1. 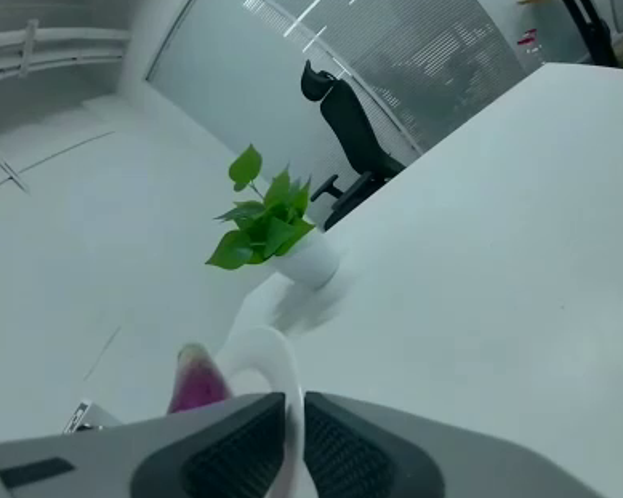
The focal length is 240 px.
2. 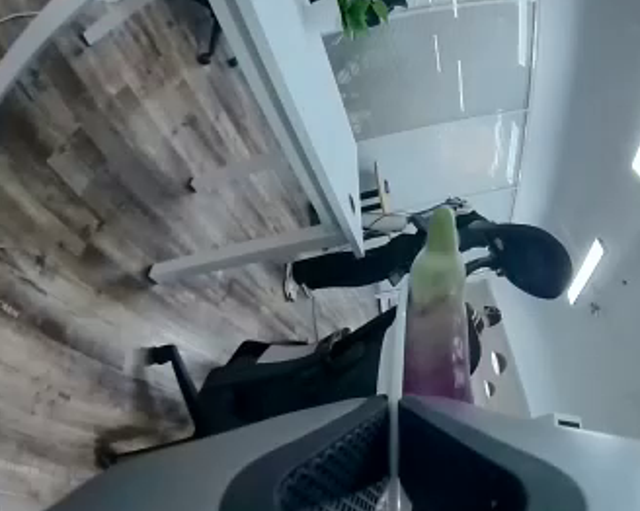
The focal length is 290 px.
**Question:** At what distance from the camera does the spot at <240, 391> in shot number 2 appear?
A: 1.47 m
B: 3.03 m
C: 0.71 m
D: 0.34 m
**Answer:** C

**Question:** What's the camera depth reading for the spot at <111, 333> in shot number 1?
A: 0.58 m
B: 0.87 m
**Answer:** B

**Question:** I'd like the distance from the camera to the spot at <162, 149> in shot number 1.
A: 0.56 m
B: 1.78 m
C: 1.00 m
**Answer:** B

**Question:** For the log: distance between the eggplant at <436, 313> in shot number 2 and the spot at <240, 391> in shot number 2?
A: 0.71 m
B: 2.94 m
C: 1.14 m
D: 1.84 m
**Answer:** A

